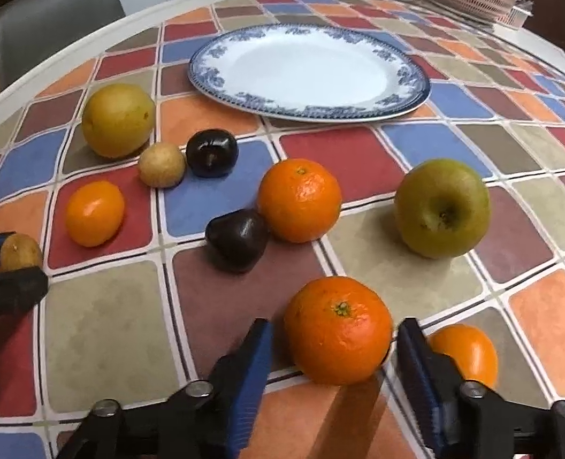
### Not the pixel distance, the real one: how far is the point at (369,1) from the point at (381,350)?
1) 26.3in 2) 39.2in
1) 26.3in

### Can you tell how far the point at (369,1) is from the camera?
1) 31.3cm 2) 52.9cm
2) 52.9cm

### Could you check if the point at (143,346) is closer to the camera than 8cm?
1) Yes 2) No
2) No

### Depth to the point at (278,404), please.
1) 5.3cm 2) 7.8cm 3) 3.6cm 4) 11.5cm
4) 11.5cm

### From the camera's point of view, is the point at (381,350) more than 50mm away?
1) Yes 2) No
1) Yes

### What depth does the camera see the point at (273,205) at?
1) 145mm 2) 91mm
1) 145mm

